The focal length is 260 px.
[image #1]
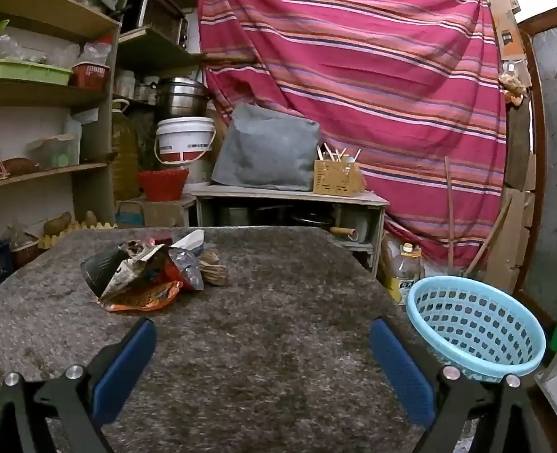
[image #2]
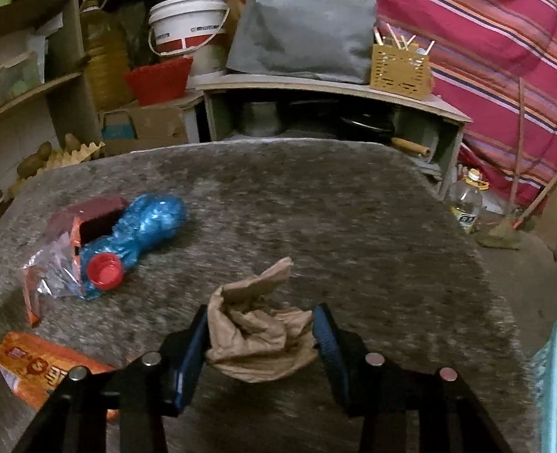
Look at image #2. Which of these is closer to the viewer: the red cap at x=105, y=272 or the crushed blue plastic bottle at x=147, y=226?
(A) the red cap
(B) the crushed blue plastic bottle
(A)
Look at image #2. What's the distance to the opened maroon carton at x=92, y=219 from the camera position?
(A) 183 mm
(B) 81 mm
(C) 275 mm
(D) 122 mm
(A)
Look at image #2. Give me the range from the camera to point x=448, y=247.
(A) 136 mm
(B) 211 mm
(B)
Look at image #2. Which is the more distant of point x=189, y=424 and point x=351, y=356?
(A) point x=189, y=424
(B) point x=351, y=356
(A)
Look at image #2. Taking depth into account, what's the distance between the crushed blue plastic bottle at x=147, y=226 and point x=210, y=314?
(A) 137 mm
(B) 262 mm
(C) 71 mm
(A)
